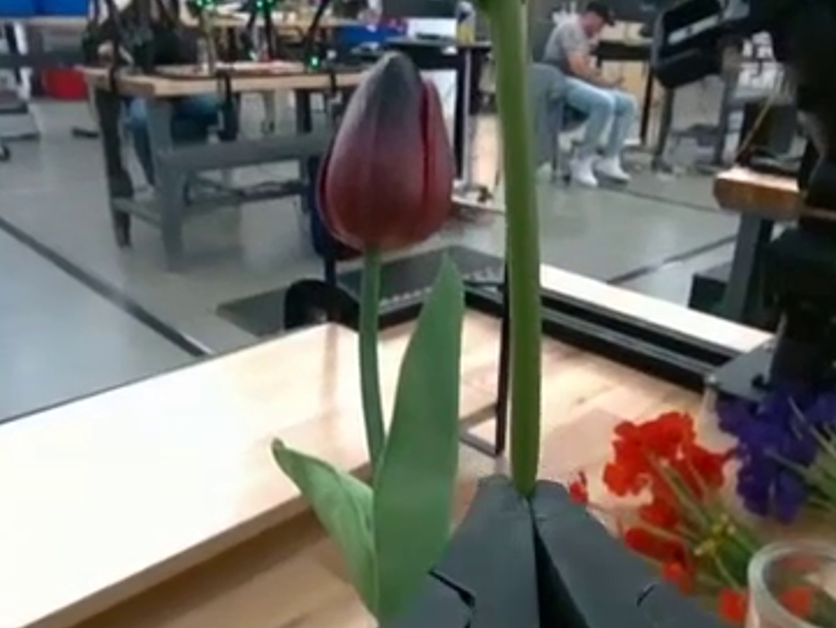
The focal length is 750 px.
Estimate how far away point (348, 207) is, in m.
0.18
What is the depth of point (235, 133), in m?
3.57
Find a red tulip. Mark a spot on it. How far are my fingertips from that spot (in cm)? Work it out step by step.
Where the fingertips would meet: at (533, 522), depth ≈ 11.0 cm
Red tulip: at (383, 186), depth ≈ 18.0 cm
Forward = object depth - fingertip depth = 18.0 - 11.0 = 7.0 cm
Right of the fingertips ≈ -3.0 cm
Down from the fingertips ≈ -6.8 cm
Straight-line distance = √(forward² + right² + down²) = √(7.0² + (-3.0)² + (-6.8)²) = 10.2 cm
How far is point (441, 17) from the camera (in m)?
4.10
